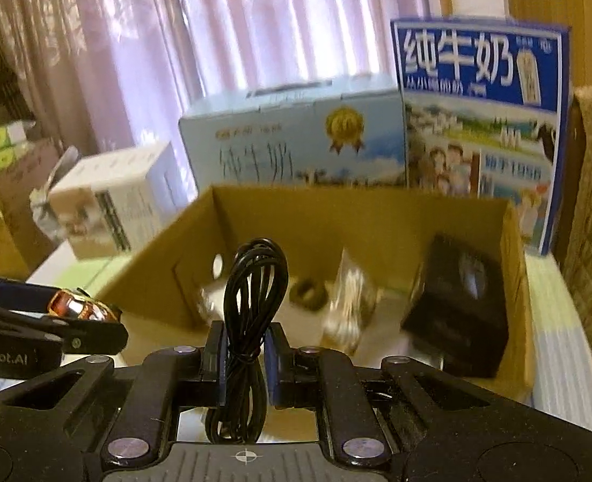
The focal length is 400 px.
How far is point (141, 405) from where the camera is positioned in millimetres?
67

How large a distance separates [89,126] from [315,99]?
58.15 inches

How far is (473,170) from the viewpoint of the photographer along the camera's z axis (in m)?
0.47

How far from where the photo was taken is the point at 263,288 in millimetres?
132

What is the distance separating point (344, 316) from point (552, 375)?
8.67 inches

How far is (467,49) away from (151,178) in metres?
0.44

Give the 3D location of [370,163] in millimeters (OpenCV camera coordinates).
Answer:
(92, -93, 478)

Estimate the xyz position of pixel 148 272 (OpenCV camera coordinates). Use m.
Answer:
(-0.140, 0.031, 0.364)

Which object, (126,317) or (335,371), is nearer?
(335,371)

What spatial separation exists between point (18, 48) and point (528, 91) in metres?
2.00

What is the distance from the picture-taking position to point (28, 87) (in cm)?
151.1

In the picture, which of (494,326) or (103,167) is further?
(103,167)

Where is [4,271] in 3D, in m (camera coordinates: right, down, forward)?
(-0.956, 0.104, 1.073)

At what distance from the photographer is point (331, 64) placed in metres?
1.29

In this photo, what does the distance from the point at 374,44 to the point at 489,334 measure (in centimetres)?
119.3

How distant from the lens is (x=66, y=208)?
1.769ft

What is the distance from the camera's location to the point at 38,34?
4.369 ft

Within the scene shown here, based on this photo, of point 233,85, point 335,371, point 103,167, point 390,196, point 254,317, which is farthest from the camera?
point 233,85

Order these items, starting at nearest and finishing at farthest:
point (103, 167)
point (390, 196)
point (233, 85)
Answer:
point (390, 196) → point (103, 167) → point (233, 85)

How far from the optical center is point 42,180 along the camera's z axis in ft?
3.75

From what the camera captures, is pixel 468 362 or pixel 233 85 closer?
pixel 468 362

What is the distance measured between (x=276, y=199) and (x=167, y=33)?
46.48 inches

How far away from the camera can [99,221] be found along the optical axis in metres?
0.55
